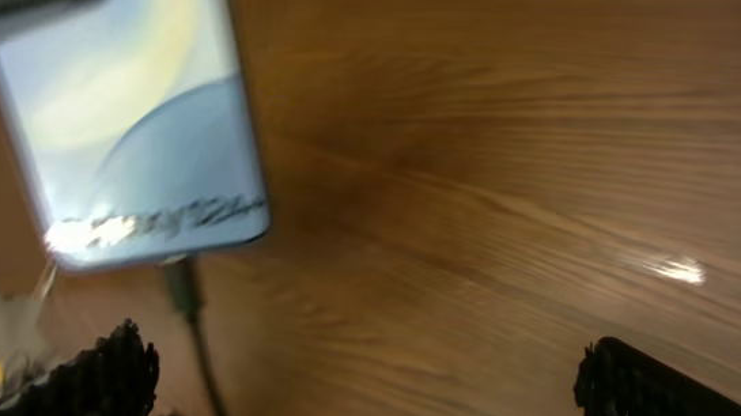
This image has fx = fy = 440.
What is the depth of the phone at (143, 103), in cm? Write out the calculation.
Actual span: about 7.6 cm
Opposite edges: (8, 128), (244, 85)
Apparent span = sqrt((244 - 8)^2 + (128 - 85)^2) = 240 px
Depth = focal length * actual span / apparent span = 440 * 7.6 / 240 = 13.9 cm
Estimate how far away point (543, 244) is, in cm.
36.7
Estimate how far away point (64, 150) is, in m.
0.139
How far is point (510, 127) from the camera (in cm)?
40.5
